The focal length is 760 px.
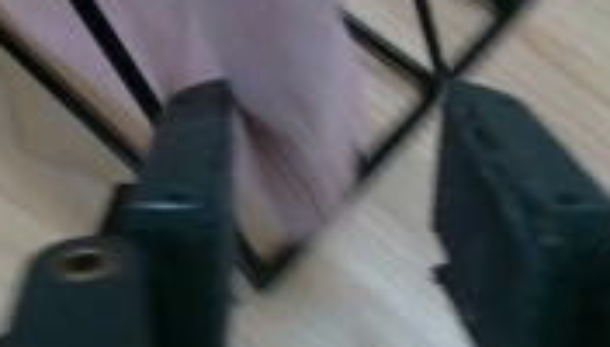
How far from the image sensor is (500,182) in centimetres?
8.2

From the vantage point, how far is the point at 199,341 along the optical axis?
7.8 cm

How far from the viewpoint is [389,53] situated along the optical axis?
186 mm

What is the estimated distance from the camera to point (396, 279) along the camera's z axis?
16.8cm

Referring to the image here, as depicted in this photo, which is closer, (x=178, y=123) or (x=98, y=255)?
(x=98, y=255)

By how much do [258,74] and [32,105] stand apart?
104 mm

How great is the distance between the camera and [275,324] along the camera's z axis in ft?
0.538

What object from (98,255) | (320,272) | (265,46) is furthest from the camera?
(320,272)

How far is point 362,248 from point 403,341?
2.2cm

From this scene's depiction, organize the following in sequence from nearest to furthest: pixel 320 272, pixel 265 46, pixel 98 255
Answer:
pixel 98 255 → pixel 265 46 → pixel 320 272

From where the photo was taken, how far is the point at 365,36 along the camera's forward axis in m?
0.188

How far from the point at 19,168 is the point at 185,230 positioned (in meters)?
0.115

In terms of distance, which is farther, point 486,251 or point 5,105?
point 5,105

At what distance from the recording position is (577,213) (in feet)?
0.242

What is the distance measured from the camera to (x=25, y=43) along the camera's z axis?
18.6cm

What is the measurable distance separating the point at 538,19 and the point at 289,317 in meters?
0.099

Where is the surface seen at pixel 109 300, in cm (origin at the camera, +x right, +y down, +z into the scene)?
(-1.7, 1.1, 6.5)

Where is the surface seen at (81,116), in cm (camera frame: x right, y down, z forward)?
(-5.4, -1.4, 17.9)

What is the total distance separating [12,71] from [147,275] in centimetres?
13.2

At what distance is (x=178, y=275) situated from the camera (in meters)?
0.076

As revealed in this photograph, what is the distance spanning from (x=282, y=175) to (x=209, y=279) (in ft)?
0.175

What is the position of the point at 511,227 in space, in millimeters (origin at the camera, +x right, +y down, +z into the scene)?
(20, 5, 77)
